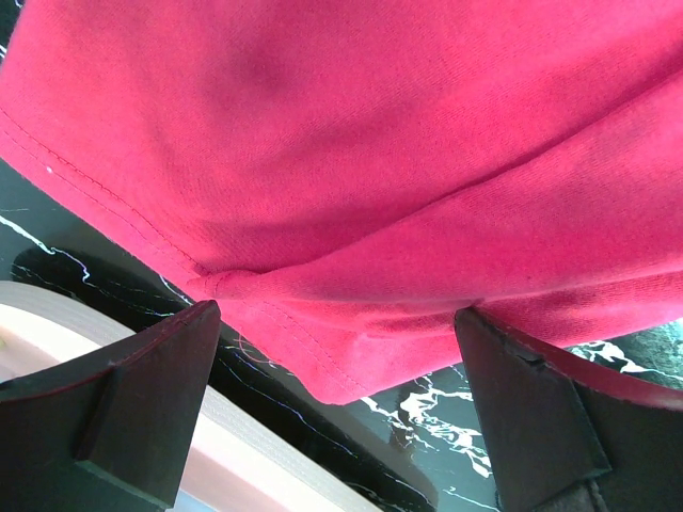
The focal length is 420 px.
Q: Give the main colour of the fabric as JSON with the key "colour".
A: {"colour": "pinkish-red"}
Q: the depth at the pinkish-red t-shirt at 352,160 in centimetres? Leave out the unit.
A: 11.6
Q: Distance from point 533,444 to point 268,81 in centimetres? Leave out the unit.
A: 11.1
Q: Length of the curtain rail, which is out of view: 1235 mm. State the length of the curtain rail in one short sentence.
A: The curtain rail is 1235 mm long.
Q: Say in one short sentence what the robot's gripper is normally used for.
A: It is normally used for grasping and holding objects.
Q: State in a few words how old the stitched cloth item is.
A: Can't tell from the photo.
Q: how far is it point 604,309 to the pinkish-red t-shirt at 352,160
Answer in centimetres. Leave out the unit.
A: 8.4
